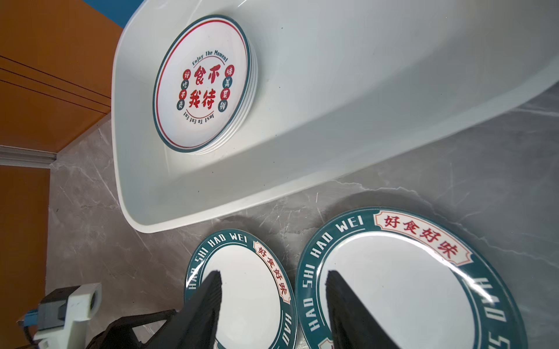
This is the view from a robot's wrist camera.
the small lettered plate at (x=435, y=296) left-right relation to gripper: right
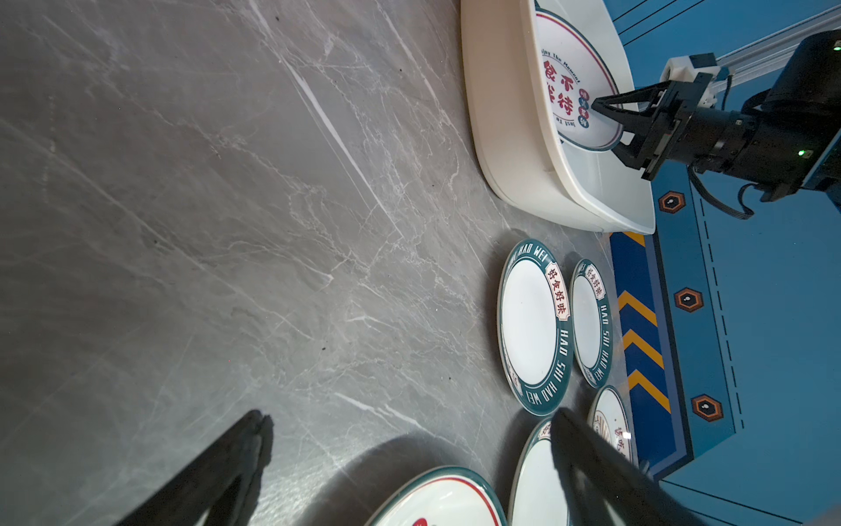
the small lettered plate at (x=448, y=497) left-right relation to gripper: right
